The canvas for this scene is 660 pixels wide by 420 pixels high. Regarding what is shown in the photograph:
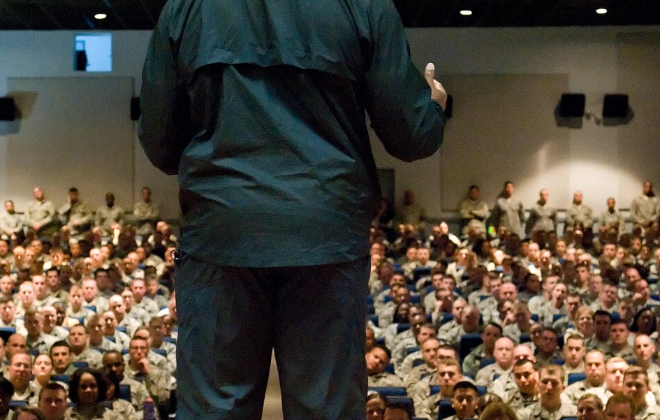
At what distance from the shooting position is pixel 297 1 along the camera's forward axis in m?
2.18

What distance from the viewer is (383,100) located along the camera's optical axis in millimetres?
2202

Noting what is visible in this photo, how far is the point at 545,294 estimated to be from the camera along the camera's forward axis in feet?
39.3

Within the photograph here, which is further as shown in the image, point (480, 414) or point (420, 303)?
point (420, 303)

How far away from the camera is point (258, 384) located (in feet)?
7.36

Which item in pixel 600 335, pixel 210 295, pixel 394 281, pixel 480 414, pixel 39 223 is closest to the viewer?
pixel 210 295

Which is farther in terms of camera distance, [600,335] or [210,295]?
[600,335]

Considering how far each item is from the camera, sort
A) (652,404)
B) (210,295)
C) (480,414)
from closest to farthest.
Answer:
(210,295) → (480,414) → (652,404)

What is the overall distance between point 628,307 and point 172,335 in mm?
4023

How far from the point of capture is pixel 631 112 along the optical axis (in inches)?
804

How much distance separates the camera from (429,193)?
2071 centimetres

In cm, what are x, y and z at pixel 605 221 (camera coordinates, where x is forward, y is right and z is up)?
(1967, 427, -18)

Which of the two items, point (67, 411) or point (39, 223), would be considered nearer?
point (67, 411)

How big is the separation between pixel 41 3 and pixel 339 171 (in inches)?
670

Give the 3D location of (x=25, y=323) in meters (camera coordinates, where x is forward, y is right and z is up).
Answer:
(10.30, -2.53, -0.94)

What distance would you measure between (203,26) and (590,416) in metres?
4.52

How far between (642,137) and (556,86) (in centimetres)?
159

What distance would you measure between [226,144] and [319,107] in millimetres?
172

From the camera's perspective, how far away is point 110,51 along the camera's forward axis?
807 inches

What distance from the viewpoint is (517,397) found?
7.77 m

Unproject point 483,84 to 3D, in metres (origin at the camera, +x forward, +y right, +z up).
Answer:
(20.55, 2.49, 2.04)

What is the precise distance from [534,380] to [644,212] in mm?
12769

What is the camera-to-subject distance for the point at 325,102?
2176 mm
